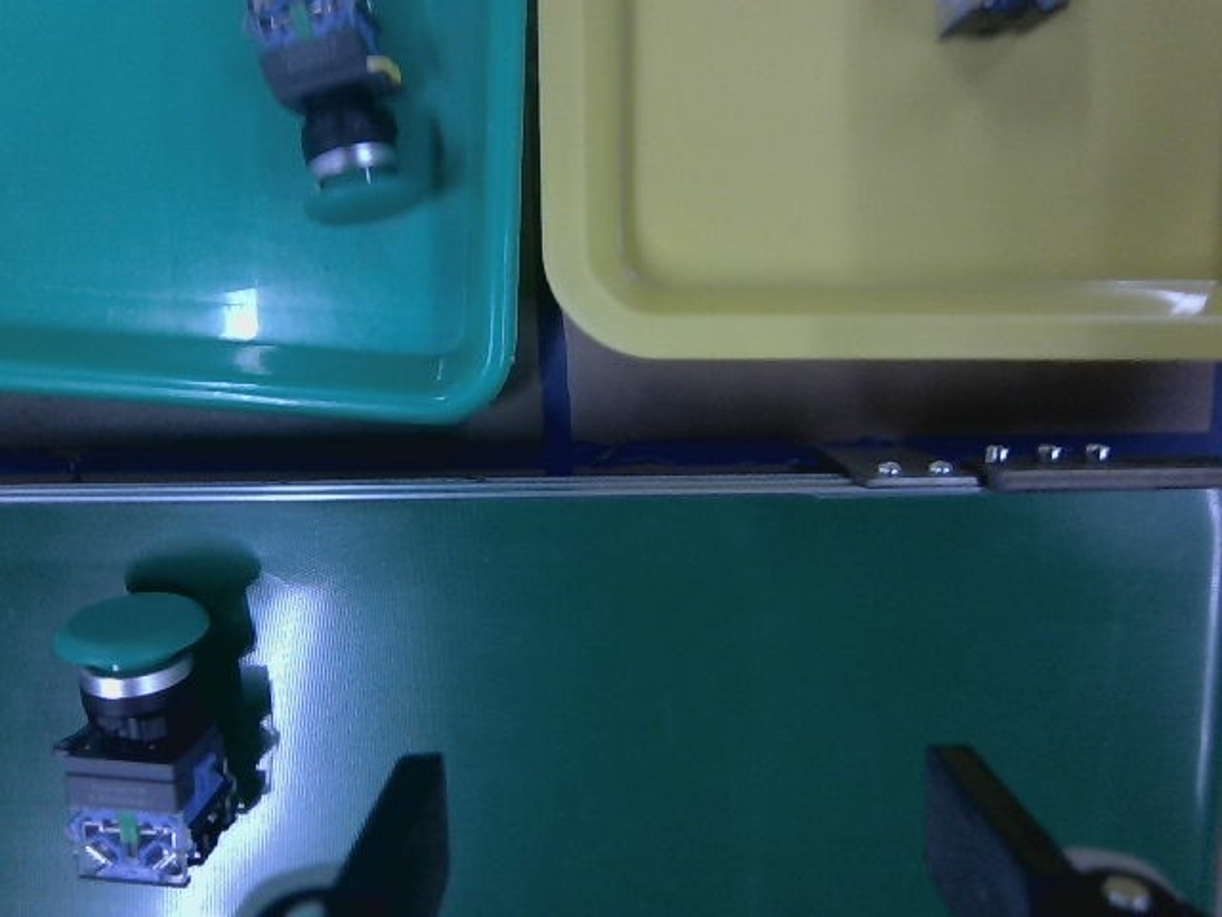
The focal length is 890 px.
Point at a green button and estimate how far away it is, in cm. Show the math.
Location: (138, 631)
Endpoints: (60, 632), (205, 632)
Span in the image = 205 − 60 = 145 px
Physical span ≈ 3.8 cm
Depth = focal length × physical span / span in the image = 890 × 3.8 / 145 = 23.3 cm
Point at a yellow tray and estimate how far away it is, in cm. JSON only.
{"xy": [783, 176], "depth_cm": 29.8}
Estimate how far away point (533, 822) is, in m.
0.270
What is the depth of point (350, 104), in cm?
27.2
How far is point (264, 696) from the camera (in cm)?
26.7
